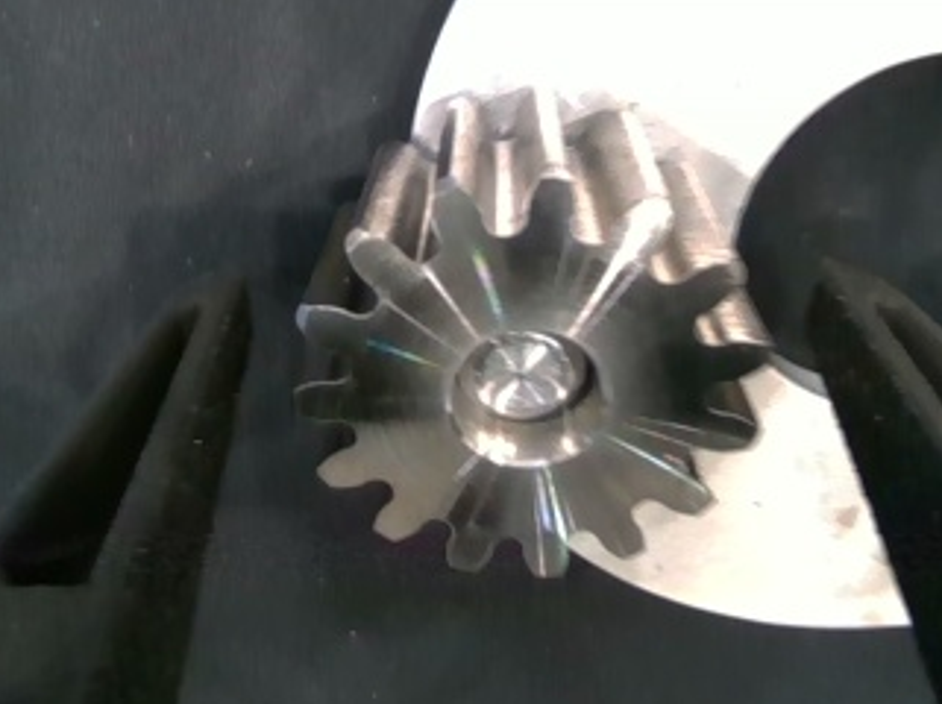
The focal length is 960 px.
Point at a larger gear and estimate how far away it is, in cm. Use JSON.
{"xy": [556, 344], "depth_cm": 10.4}
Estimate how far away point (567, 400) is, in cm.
10.8
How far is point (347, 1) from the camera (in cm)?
12.1
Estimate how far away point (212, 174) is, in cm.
13.3
